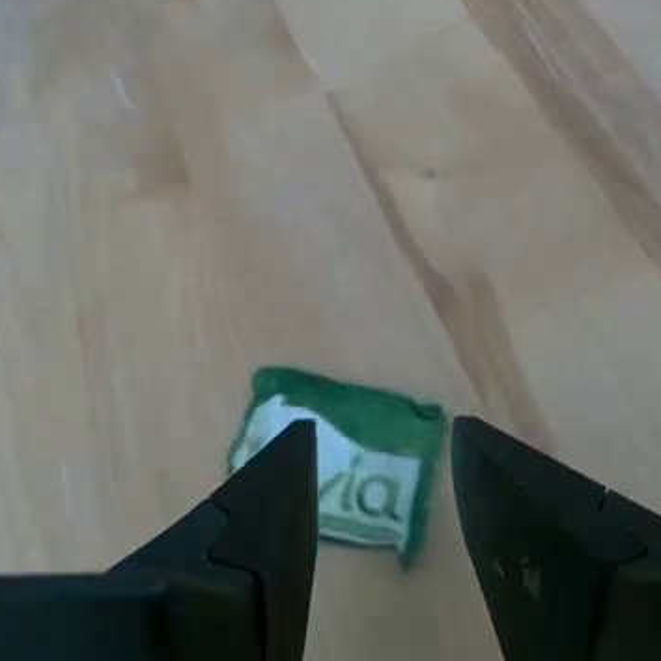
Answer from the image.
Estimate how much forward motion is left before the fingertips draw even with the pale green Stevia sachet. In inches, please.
0.8 inches.
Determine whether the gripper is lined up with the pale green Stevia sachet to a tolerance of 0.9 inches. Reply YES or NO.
YES.
